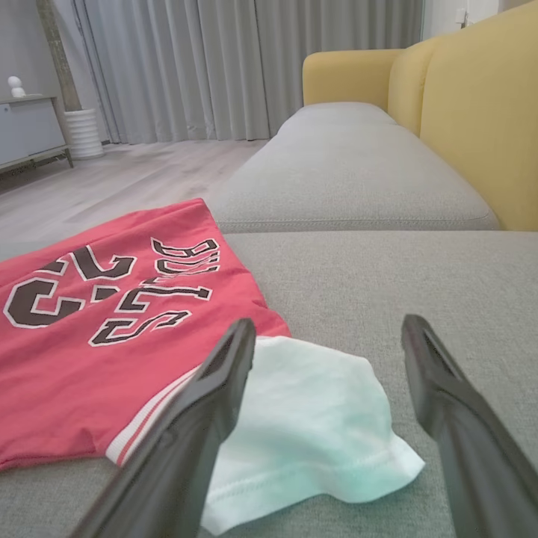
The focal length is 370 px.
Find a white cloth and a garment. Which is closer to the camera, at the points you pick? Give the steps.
White cloth: at (311, 445), depth ≈ 17.2 cm
Garment: at (22, 372), depth ≈ 23.2 cm
Compare the depths: 17.2 < 23.2
Closer to the camera: white cloth
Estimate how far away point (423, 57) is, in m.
1.492
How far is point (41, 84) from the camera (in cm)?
266.1
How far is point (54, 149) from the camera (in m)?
2.518
